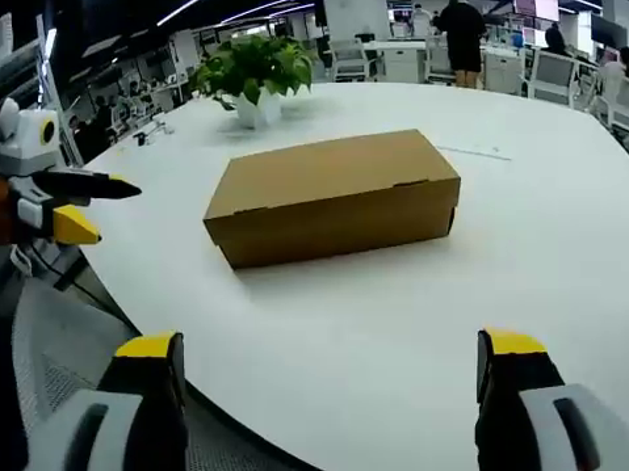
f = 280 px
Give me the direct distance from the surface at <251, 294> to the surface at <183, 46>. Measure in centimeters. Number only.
729.7
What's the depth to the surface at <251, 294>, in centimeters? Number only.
32.7
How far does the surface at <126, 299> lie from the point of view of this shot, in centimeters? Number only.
35.1
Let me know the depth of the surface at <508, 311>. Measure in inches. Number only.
9.2
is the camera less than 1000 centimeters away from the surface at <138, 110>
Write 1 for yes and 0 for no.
1
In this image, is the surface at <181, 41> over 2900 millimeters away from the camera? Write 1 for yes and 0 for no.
1
